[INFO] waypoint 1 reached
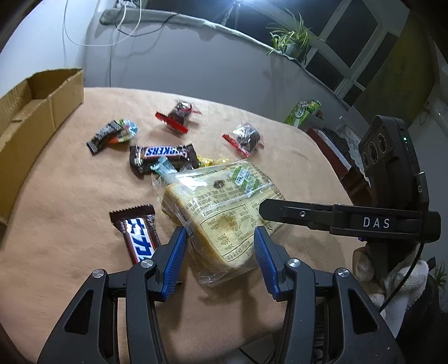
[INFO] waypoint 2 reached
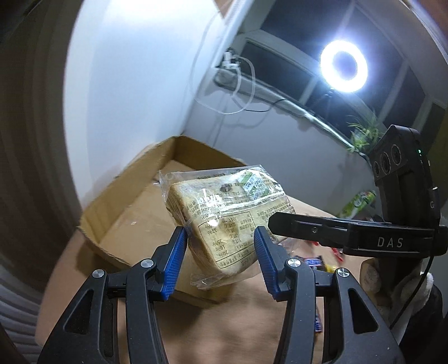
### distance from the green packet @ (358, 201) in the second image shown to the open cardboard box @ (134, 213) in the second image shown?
approx. 46.9 inches

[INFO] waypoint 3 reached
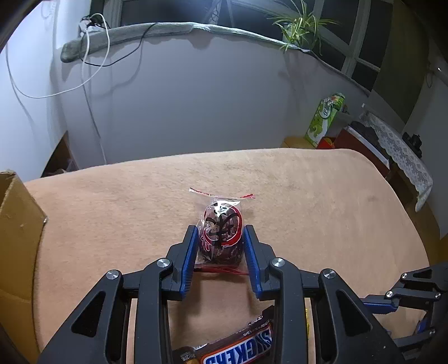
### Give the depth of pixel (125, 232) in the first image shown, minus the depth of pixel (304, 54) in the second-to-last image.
-34.3 inches

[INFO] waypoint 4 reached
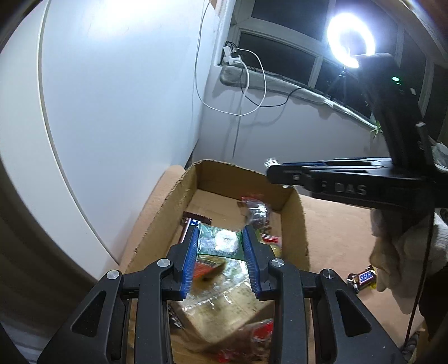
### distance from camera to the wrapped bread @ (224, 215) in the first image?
approx. 4.7 inches

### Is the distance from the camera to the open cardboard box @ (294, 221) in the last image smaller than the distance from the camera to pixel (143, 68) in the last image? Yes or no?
no

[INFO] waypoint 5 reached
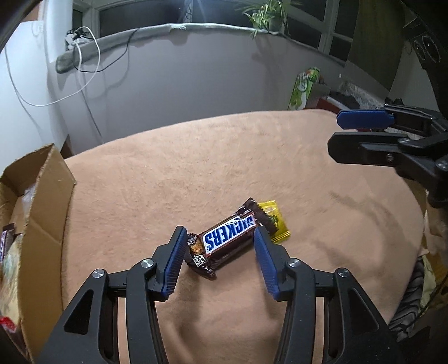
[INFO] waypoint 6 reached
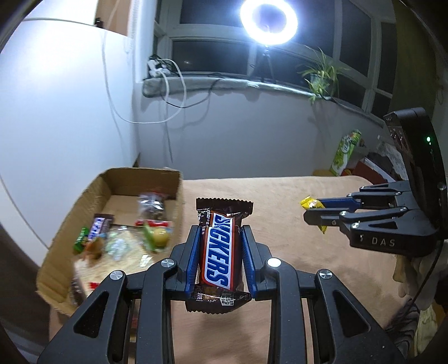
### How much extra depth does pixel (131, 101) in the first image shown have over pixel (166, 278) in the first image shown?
approx. 7.2 inches

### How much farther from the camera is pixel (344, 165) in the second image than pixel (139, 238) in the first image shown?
25.7 inches

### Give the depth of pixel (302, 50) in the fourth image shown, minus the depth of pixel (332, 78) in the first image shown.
-19.2 inches

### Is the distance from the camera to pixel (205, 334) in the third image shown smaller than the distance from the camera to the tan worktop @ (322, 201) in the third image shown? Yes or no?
yes

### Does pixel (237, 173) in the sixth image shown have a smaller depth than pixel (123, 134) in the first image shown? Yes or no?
no

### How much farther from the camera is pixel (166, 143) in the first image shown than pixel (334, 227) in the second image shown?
5.1 inches

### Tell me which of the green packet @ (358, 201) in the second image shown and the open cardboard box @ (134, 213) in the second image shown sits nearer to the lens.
the open cardboard box

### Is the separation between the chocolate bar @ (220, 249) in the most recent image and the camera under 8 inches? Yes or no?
yes

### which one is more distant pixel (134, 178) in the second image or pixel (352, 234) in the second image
pixel (134, 178) in the second image

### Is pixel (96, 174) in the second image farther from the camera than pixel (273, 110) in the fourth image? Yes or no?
no

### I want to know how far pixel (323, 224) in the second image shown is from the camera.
approx. 4.1 inches

